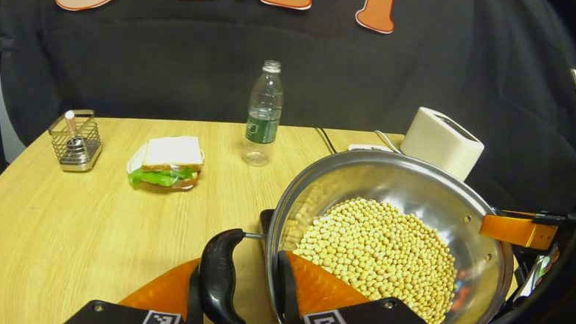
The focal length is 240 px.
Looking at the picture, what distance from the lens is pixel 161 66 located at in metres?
0.529

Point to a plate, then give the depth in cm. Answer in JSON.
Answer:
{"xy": [136, 162], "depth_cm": 38.4}

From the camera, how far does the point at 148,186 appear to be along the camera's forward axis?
1.157 ft

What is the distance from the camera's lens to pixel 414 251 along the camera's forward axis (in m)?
0.233

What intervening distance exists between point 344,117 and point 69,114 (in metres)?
0.733

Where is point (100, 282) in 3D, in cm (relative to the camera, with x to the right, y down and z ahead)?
(-21.4, 17.8, 18.4)

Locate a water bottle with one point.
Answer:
[262,111]

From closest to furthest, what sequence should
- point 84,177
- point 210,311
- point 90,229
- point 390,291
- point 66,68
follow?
point 210,311
point 390,291
point 90,229
point 84,177
point 66,68

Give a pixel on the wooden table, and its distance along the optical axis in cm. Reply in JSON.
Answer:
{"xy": [63, 229], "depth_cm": 21.1}

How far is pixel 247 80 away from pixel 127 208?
496 millimetres

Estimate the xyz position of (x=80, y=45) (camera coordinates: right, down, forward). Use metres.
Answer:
(-0.581, -0.383, 0.399)

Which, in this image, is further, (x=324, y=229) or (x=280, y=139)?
(x=280, y=139)

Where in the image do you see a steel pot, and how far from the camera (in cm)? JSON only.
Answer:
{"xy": [418, 185], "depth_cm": 28.0}

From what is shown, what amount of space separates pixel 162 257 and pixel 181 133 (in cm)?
36.5

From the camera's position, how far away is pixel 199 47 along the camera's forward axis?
0.525m

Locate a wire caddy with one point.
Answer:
(75,142)

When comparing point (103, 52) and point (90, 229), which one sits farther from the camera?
point (103, 52)

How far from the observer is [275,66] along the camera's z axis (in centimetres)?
38.0

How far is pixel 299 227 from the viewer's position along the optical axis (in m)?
0.219

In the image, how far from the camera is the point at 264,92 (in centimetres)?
39.9

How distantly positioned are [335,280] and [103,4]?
30.95 inches

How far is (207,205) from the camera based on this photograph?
1.170 feet
